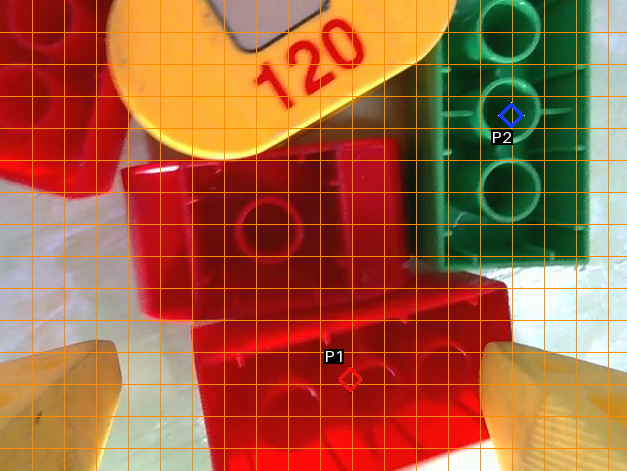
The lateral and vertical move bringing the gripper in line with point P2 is 45 mm right and 41 mm up.
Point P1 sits 14 mm from the gripper's fingertips.
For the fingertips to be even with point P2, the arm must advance 24 mm.
